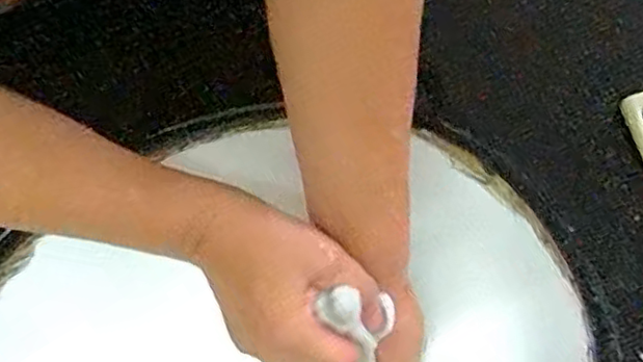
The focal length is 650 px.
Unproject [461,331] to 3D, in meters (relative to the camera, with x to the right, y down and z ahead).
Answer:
(0.109, 0.116, 0.488)

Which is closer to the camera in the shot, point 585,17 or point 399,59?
point 399,59

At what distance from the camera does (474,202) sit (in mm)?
477

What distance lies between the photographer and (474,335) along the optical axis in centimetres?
48.2

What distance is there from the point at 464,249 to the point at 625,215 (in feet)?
0.453

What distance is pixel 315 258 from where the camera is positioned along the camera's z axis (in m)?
0.361

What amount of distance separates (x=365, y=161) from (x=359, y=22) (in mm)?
76

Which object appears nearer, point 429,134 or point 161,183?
point 161,183

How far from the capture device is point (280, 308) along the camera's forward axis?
352 millimetres

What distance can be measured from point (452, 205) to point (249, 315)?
0.196m

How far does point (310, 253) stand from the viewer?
362 millimetres

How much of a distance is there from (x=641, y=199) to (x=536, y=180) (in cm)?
6.5

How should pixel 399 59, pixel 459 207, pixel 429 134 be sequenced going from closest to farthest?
pixel 399 59
pixel 429 134
pixel 459 207

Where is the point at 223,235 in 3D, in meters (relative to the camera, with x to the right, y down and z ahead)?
(-0.051, 0.030, 0.365)

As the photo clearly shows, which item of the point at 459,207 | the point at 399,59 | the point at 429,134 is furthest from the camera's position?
the point at 459,207

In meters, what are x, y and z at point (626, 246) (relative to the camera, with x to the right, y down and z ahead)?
(0.185, 0.039, 0.370)

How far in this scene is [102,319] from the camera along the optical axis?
0.854 meters

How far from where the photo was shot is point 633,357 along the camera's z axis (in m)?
0.348

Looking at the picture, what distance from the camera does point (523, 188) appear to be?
402mm

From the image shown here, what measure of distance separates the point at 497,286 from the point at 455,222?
0.058m

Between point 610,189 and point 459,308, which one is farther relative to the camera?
point 459,308

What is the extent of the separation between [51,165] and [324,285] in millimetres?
151

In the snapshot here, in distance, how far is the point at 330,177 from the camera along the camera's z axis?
0.381 m
